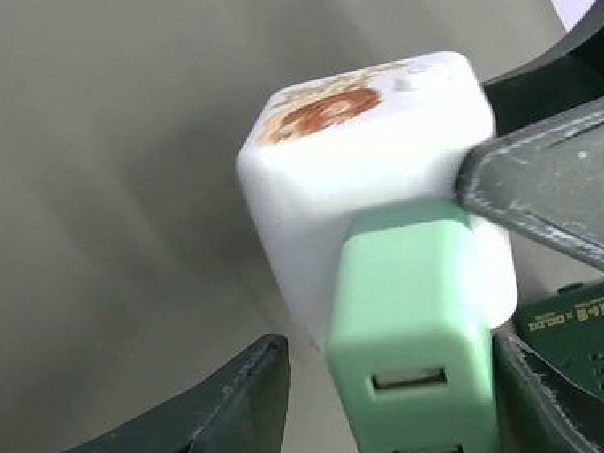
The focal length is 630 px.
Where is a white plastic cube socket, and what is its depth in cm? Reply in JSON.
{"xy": [376, 137], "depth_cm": 12.9}
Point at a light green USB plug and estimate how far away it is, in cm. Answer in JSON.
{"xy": [408, 347], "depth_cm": 10.6}
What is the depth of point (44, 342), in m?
0.137
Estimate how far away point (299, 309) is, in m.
0.150
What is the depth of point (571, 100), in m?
0.209
